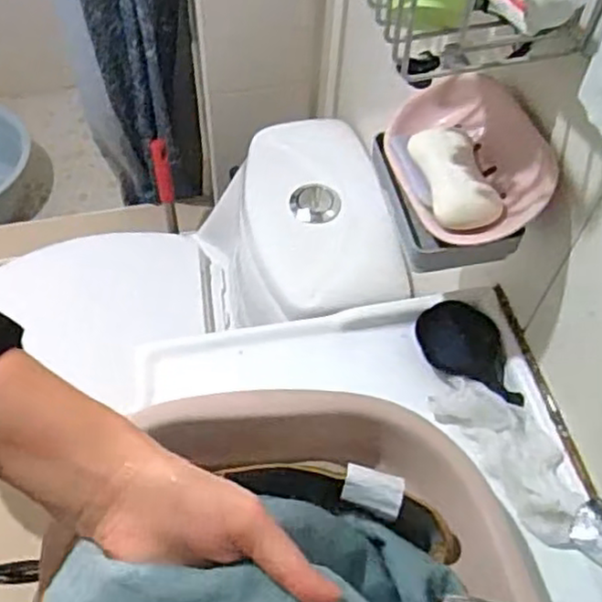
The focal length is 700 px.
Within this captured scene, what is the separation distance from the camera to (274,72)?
1.226m

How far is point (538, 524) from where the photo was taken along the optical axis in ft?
1.774

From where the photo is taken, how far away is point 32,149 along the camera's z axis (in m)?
1.999

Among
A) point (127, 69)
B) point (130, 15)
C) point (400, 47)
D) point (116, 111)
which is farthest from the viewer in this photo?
point (116, 111)

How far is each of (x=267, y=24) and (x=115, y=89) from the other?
1.075ft

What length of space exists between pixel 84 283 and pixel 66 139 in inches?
37.62

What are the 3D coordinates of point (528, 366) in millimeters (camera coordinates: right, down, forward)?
(185, 52, 599)

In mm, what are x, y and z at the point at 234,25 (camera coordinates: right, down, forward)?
(-112, -468, 1139)

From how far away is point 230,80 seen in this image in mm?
1262

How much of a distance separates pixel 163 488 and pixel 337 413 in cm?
20.1

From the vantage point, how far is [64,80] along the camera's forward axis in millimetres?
2164

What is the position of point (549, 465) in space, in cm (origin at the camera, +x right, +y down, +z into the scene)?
(18.3, 12.0, 55.3)

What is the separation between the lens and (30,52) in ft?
6.986

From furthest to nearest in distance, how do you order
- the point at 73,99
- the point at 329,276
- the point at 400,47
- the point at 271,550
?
the point at 73,99 > the point at 329,276 > the point at 400,47 > the point at 271,550

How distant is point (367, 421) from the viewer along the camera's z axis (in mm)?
523

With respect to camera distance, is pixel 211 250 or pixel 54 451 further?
pixel 211 250

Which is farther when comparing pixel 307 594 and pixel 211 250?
pixel 211 250

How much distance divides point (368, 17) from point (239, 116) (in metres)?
0.371

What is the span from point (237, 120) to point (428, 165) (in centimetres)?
88.4

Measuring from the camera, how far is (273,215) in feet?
3.177

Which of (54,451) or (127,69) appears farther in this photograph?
(127,69)

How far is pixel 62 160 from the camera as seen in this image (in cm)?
202.2

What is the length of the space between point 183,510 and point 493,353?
365 millimetres
